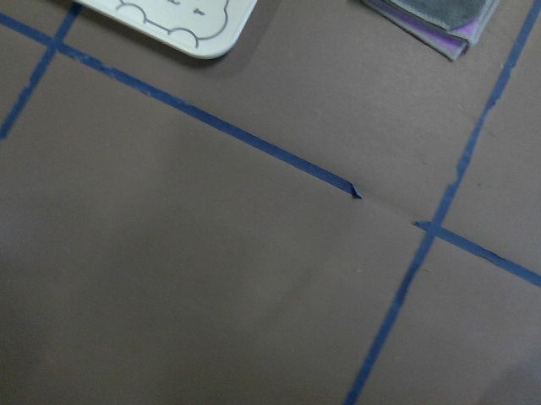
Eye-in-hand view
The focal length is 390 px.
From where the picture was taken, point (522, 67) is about 380 mm away.
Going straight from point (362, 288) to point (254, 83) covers 215 mm.
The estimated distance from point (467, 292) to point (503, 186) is 106 mm.
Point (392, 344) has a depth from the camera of 353 mm.
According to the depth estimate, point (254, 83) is 369 mm from the camera.
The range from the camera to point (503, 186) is 369 mm.
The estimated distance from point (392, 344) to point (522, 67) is 295 mm.
